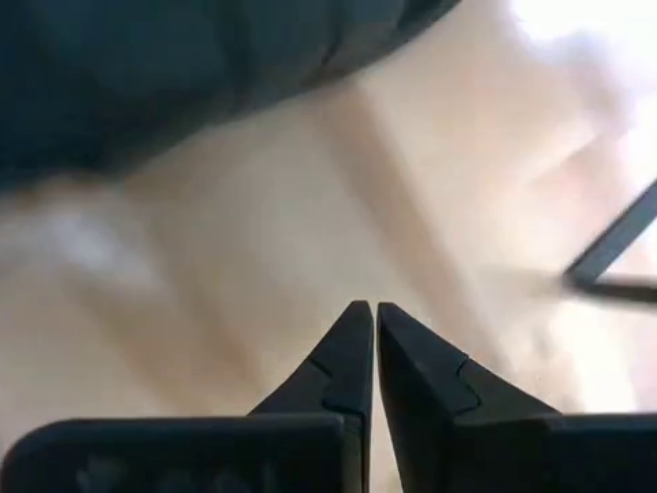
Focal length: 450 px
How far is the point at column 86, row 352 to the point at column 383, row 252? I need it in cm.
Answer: 8.6
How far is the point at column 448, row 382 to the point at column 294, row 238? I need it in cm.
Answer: 7.2
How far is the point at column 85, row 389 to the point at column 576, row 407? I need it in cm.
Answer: 16.1
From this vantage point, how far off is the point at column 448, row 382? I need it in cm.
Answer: 6.7
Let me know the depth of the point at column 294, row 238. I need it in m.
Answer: 0.130
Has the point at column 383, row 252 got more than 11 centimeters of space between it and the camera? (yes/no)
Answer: yes
